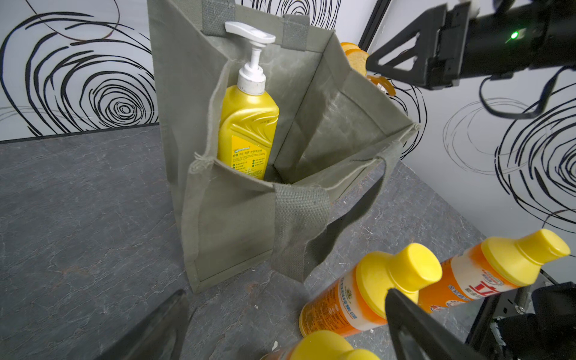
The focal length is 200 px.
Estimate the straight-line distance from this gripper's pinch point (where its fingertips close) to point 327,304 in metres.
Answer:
0.163

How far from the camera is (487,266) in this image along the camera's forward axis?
242 millimetres

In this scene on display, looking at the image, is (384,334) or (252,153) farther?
(384,334)

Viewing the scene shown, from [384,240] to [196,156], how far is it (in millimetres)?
472

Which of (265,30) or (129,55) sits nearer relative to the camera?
(265,30)

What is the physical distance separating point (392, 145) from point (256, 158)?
7.89 inches

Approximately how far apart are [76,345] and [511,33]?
0.567m

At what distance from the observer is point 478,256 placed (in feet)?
0.829

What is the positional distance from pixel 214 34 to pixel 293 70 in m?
0.127

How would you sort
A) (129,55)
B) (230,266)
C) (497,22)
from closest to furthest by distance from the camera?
(497,22), (230,266), (129,55)

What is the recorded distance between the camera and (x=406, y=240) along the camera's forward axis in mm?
480

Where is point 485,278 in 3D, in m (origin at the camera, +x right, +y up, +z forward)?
(0.245, -0.111, 0.246)

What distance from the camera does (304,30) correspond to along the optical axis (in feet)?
0.928

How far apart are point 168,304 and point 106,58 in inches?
21.19

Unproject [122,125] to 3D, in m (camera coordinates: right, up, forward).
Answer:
(-0.403, 0.131, 0.496)

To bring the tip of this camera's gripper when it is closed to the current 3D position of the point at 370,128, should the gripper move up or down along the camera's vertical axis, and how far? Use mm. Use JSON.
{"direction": "up", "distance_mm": 115}

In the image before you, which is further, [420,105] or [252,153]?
[420,105]

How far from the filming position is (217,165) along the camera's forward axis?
113mm

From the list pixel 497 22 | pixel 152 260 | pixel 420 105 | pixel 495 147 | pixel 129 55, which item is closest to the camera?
pixel 497 22

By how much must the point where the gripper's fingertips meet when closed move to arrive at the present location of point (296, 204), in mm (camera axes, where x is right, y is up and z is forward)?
(7, 37, 33)

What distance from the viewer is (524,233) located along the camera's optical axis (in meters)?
0.546

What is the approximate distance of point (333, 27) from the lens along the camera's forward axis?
2.117 ft

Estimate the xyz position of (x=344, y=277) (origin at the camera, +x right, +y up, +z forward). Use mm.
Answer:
(61, -94, 210)

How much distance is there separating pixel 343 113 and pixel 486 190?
0.594m

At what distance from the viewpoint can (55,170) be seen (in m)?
0.363

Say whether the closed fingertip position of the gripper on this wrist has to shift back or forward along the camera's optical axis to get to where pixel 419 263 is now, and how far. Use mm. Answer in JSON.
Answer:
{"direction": "forward", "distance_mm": 54}

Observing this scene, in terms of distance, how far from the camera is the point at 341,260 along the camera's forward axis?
1.321ft
